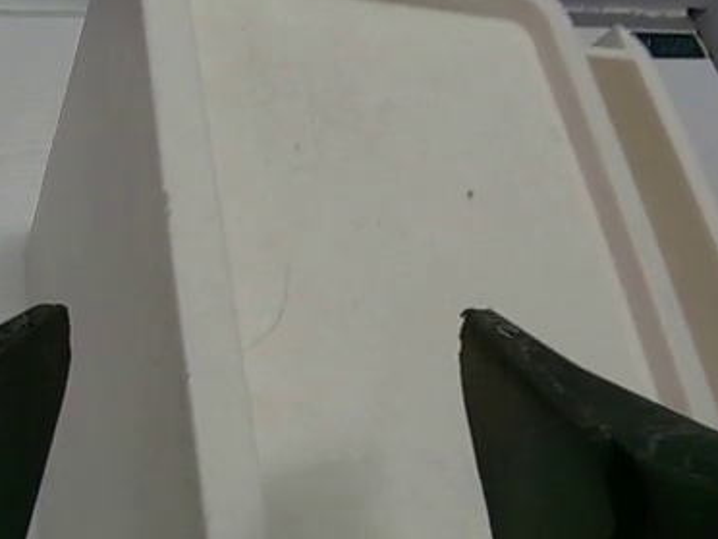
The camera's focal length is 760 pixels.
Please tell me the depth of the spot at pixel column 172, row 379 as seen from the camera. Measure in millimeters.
169mm

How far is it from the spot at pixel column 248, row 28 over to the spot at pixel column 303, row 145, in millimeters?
46mm

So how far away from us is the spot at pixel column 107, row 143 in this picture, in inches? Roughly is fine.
9in

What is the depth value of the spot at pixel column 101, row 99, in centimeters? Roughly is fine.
23cm

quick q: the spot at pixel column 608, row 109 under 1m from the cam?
yes

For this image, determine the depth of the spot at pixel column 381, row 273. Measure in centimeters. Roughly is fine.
24cm

